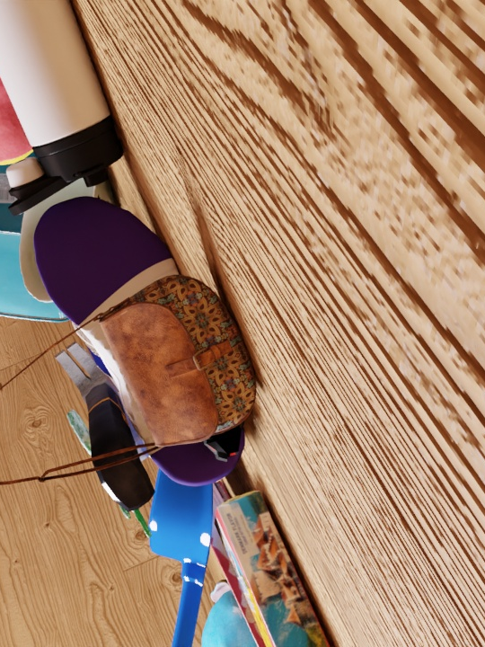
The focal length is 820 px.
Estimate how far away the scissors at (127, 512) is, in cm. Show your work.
Edge pixels: (68, 412), (147, 536)
Physical span parallel to the image plane ≈ 12.0 cm
Apparent span = √((147 − 68)² + (536 − 412)²) = 147 px
Distance = focal length × physical span / apparent span = 820 × 12.0 / 147 = 66.9 cm
